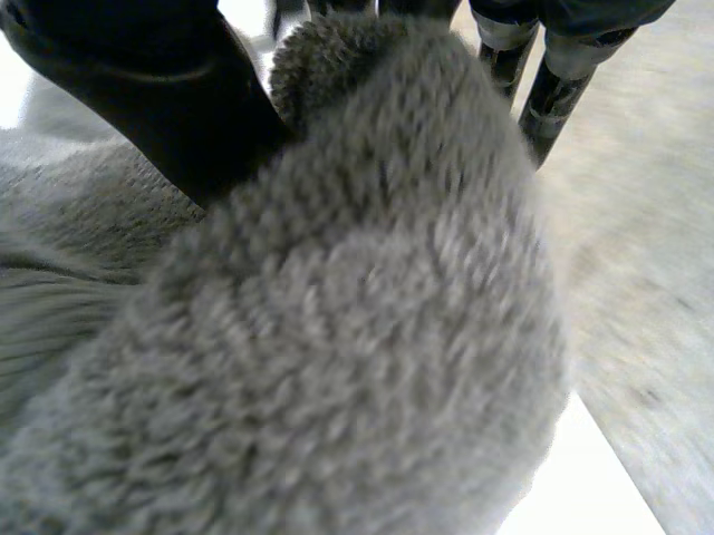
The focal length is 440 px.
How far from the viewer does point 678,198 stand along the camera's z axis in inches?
21.42

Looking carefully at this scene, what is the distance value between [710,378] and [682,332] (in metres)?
0.056

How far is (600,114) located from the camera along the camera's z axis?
0.613 metres

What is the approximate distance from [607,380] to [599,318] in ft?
0.266

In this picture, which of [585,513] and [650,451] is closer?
[585,513]

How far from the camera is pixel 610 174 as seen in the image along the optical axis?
59.6 centimetres

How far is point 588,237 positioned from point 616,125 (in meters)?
0.159

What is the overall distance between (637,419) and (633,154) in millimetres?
344

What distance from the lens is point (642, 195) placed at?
57.0 cm

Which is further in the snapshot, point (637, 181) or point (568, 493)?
point (637, 181)

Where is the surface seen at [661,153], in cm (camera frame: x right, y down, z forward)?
(39.8, -14.3, 56.2)

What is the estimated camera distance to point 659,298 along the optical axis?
1.782 ft

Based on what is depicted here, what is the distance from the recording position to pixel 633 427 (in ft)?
1.782

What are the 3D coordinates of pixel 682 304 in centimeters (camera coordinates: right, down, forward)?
(40.0, 5.0, 52.9)

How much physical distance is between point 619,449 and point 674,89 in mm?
466

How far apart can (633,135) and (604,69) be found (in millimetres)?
110

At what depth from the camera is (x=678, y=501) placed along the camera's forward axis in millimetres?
507

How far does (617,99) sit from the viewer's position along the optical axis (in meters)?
0.602

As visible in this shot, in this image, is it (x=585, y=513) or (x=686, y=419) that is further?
(x=686, y=419)

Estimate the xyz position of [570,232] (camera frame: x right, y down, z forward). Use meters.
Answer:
(0.307, -0.045, 0.619)

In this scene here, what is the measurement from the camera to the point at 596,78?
62.1cm
